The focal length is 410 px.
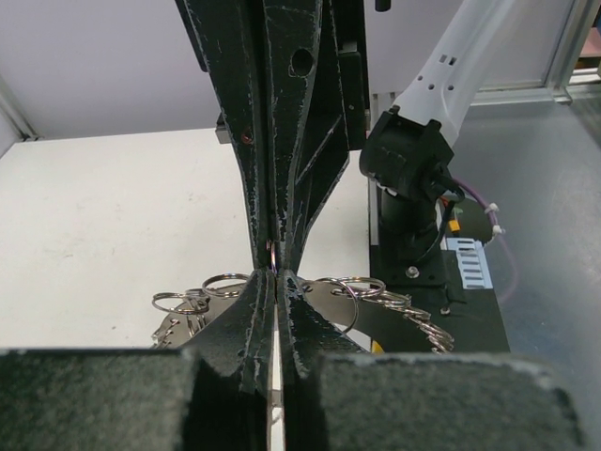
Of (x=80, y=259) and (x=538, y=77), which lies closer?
(x=80, y=259)

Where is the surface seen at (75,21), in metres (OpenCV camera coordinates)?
(-0.357, -0.324, 0.625)

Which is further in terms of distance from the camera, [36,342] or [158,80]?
[158,80]

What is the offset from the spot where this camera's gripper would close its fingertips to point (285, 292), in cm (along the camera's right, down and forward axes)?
(0.5, -0.1, -3.3)

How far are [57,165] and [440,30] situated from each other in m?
0.679

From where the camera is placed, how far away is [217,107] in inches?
28.50

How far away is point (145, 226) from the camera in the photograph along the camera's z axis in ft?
1.882

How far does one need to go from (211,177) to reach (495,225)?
40.2cm

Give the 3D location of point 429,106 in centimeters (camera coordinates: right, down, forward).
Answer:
(12.5, -11.6, 40.4)

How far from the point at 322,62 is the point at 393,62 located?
54.9 centimetres

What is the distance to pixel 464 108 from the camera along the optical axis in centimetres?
41.2

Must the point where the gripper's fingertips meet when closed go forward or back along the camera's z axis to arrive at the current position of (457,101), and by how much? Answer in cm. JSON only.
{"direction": "forward", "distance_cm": 25.5}

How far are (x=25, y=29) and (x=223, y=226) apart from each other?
477 mm

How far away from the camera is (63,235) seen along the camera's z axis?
581mm

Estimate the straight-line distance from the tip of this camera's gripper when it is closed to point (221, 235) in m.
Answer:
0.408

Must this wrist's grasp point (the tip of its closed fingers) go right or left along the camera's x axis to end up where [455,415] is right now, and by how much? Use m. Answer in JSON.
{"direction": "right", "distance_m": 0.021}

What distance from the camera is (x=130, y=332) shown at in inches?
18.03

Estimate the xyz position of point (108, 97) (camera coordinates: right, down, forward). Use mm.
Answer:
(-348, -232, 719)

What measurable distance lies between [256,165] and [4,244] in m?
0.606

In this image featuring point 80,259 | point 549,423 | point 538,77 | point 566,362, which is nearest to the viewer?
point 549,423

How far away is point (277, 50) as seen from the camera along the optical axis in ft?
0.475

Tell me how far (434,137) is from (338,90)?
250mm

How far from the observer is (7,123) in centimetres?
76.5

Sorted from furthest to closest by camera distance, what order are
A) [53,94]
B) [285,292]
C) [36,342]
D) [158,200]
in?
[53,94] → [158,200] → [36,342] → [285,292]

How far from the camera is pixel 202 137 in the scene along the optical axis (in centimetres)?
71.0

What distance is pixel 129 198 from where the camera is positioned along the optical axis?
0.620m

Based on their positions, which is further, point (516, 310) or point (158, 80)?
point (158, 80)
